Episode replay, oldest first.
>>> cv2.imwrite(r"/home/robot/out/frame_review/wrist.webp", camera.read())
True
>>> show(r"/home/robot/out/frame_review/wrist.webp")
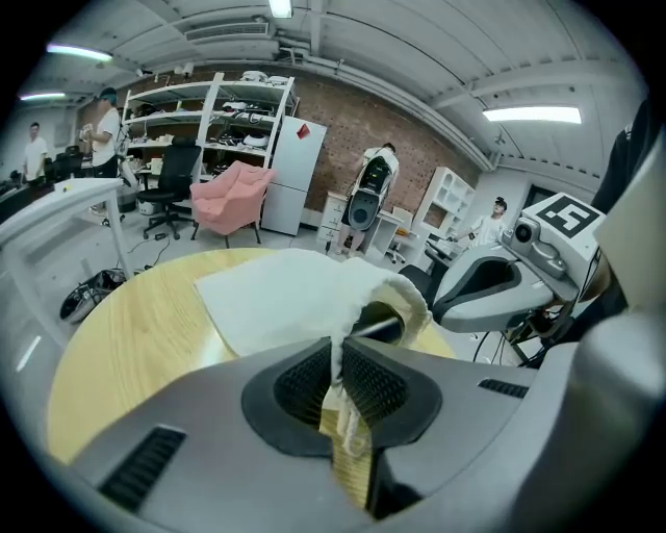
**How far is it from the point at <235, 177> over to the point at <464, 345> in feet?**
11.5 feet

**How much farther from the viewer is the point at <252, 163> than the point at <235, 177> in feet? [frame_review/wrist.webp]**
1.6 feet

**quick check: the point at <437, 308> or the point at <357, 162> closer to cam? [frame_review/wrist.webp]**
The point at <437, 308>

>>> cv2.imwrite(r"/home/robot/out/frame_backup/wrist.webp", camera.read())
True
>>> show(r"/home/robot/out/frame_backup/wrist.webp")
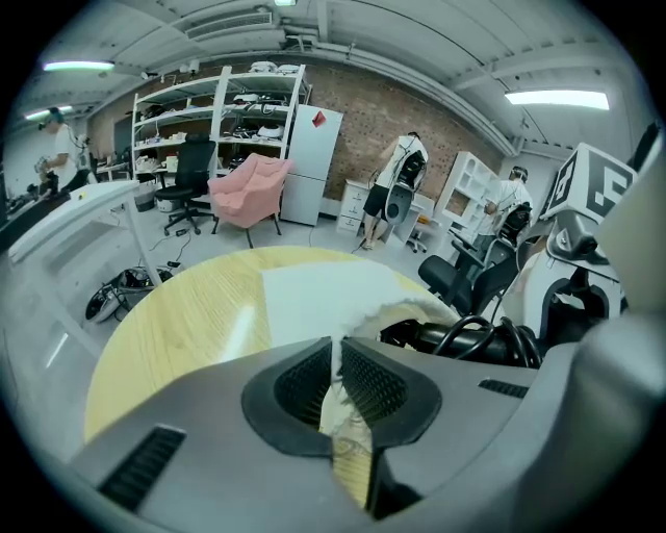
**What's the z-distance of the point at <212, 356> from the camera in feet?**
0.5 feet

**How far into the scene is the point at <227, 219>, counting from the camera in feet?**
4.6 feet

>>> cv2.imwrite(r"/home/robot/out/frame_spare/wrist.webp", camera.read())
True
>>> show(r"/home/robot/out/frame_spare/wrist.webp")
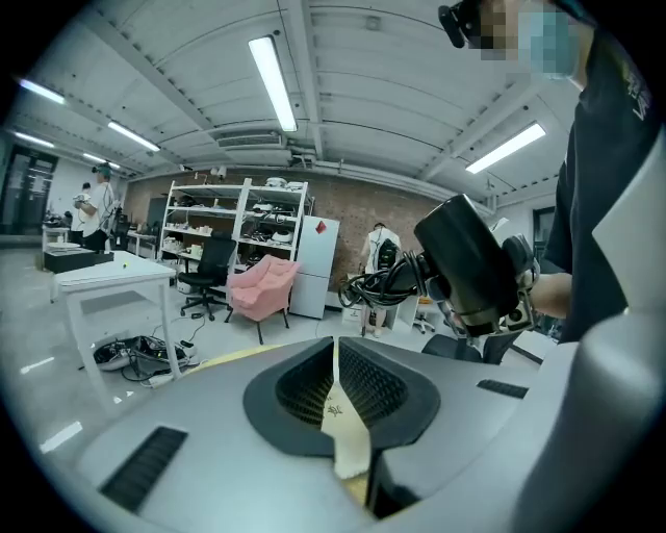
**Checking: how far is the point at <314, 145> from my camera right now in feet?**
8.4 feet

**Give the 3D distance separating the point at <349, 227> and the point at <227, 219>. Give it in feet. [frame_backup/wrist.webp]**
5.6 feet

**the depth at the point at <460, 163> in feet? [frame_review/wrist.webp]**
8.6 feet

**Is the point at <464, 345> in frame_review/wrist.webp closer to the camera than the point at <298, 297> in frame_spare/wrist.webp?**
Yes

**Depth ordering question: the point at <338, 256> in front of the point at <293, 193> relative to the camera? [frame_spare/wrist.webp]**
No

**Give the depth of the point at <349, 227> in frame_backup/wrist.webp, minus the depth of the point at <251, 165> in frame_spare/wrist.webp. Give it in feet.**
-1.4 feet

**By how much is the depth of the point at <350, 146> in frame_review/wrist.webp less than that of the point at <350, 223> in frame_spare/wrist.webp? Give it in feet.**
2.4 feet

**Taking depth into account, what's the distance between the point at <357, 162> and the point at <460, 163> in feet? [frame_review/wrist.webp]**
8.1 feet

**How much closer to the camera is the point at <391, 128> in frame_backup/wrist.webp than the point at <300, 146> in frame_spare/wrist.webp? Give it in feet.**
1.7 feet

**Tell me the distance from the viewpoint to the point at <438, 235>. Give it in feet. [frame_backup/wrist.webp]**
8.7 feet

